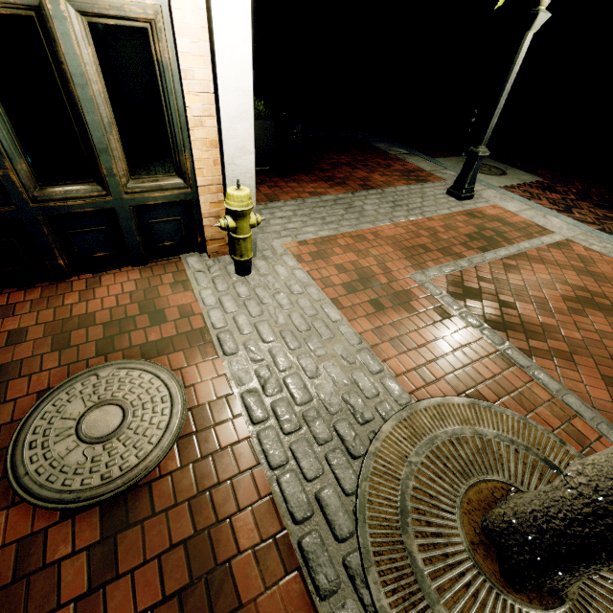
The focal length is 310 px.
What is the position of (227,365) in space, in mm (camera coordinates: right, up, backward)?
(-660, -492, -2561)

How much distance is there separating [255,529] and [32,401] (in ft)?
6.04

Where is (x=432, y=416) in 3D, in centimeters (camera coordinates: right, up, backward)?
(97, -84, -236)

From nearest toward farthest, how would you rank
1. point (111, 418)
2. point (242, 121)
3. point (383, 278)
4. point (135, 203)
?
point (111, 418), point (242, 121), point (135, 203), point (383, 278)

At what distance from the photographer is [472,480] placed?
2.03 meters

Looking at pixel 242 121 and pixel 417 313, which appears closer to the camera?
pixel 242 121

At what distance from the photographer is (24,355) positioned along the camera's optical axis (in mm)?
2488

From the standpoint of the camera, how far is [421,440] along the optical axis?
2211 mm

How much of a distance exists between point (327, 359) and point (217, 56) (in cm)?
262

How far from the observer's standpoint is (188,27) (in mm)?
2355

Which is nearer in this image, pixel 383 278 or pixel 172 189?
pixel 172 189

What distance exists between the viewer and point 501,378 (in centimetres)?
274

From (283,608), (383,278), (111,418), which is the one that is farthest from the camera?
(383,278)

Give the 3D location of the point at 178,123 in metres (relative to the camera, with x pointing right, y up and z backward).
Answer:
(-1.19, 1.70, -2.85)

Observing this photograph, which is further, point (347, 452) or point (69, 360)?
point (69, 360)

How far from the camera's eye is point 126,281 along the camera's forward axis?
3.30 metres

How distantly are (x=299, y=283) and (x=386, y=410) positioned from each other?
170 centimetres

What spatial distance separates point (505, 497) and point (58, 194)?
167 inches

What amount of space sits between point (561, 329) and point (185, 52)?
14.5 feet

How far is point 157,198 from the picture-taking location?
3.13m

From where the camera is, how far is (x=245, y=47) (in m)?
2.47

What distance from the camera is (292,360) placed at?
2656mm

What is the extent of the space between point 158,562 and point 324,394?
1.40m
